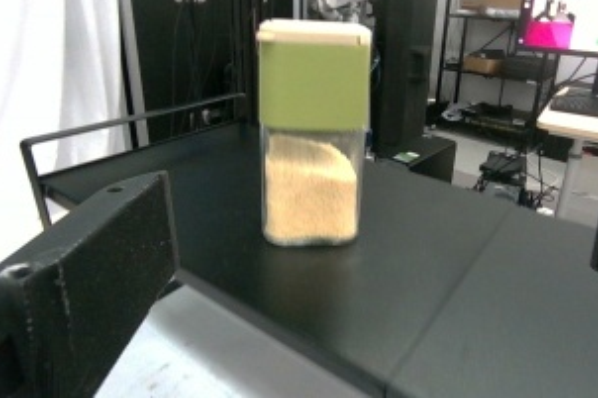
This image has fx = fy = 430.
Query: I'd like the real length of the container at (x=313, y=52), please. Answer in inches.
Result: 5.0 inches.
Query: To grasp the container at (x=313, y=52), what opening width is needed in inches?
Result: 2.2 inches.
